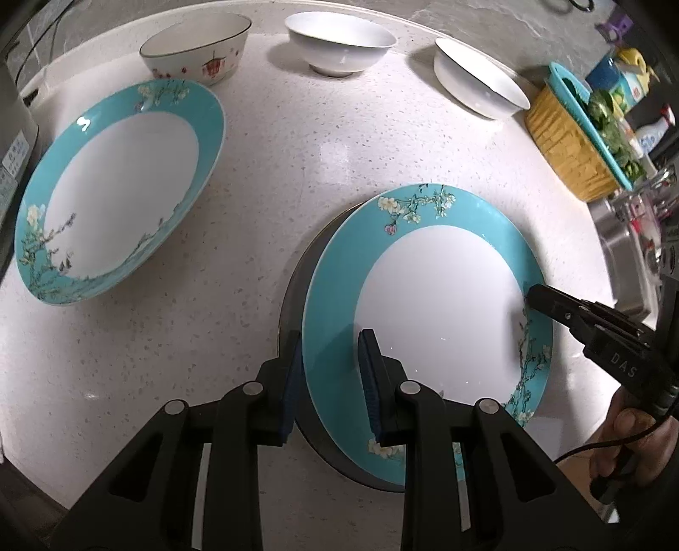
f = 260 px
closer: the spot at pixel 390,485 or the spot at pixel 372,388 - The spot at pixel 372,388
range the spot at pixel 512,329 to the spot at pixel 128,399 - 27 centimeters
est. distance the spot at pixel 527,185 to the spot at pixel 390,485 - 32 centimeters
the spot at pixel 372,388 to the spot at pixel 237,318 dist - 9 centimeters
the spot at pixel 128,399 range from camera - 11 centimeters
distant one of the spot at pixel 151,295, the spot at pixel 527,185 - The spot at pixel 527,185
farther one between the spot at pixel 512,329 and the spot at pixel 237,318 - The spot at pixel 512,329
